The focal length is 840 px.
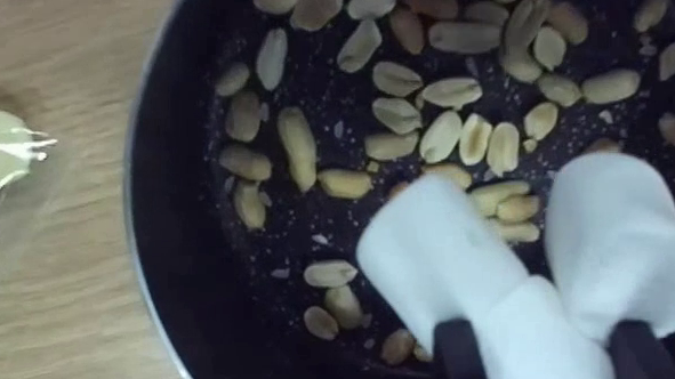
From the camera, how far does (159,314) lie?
0.186m

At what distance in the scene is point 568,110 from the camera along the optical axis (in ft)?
0.791

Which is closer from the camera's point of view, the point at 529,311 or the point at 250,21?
the point at 529,311

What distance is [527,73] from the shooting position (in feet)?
0.779

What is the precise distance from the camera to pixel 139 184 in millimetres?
185

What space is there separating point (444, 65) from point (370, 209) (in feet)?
0.156

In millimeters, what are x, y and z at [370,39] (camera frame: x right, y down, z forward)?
(10, -41, 238)

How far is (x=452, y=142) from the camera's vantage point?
0.803 ft

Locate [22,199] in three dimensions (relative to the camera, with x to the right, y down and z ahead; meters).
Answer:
(-0.094, 0.004, 0.261)

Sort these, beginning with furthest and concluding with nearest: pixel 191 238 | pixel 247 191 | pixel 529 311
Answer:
pixel 247 191, pixel 191 238, pixel 529 311

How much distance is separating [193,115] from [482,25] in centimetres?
8.3

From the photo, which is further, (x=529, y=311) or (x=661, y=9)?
(x=661, y=9)

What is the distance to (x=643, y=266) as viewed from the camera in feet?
0.519

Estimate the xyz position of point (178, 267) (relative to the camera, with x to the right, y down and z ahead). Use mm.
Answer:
(-39, 20, 210)

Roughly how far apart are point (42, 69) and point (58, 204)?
0.040 m

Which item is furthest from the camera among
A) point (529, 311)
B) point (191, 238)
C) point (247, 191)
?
point (247, 191)

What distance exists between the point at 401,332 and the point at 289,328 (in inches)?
1.38

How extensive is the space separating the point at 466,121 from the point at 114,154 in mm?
105

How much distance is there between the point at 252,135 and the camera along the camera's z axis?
25.0 centimetres

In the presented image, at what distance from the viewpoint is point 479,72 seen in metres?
0.241

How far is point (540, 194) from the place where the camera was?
0.248m

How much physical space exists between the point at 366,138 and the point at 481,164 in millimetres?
35
